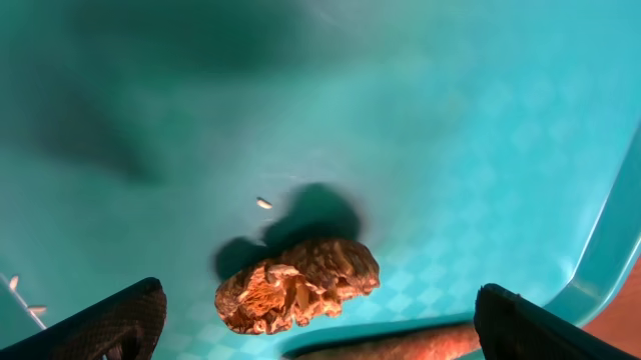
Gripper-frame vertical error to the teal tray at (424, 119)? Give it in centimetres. up 3.9 centimetres
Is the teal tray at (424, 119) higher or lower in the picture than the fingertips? higher
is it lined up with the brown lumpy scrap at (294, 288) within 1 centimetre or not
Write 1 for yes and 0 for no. 0
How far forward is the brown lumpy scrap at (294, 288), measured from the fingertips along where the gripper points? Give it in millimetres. 27 millimetres
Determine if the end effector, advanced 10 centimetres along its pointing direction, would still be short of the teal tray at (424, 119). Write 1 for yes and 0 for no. 0
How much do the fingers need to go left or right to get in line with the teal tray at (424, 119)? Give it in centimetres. right 4.0 centimetres
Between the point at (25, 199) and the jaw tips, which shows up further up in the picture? the point at (25, 199)
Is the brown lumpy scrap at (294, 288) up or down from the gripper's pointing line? down
